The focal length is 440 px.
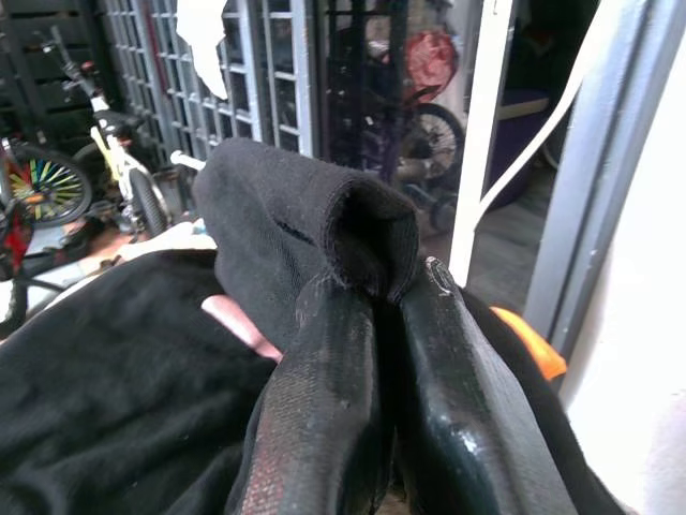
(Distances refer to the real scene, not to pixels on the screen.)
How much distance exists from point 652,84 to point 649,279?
23.3 cm

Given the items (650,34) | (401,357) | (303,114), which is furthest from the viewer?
(303,114)

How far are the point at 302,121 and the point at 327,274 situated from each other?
98.7 cm

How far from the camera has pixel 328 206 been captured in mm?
71

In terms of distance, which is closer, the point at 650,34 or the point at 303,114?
the point at 650,34

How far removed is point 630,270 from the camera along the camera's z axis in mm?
548

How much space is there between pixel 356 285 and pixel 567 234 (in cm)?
55.4

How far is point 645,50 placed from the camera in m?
0.437

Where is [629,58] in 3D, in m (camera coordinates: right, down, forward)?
(0.290, -0.197, 0.437)

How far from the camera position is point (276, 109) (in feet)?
3.564

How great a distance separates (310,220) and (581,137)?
52.0cm

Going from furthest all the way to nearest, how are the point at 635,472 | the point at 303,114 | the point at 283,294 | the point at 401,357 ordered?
the point at 303,114 → the point at 635,472 → the point at 283,294 → the point at 401,357

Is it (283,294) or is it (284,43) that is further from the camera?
(284,43)

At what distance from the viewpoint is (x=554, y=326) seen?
2.028 ft

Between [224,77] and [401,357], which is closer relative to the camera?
[401,357]

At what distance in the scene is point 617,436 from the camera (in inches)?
24.68

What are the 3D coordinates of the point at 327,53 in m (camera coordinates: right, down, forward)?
(-0.038, -0.459, 0.993)

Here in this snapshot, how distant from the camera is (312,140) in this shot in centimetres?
100.6

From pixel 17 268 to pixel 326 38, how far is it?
1.086 metres

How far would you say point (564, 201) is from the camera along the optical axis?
537mm

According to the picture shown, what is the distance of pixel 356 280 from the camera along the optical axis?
74 mm

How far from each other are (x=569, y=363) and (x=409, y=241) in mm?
688

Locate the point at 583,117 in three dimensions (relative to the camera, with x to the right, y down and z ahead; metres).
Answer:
(0.271, -0.153, 0.487)
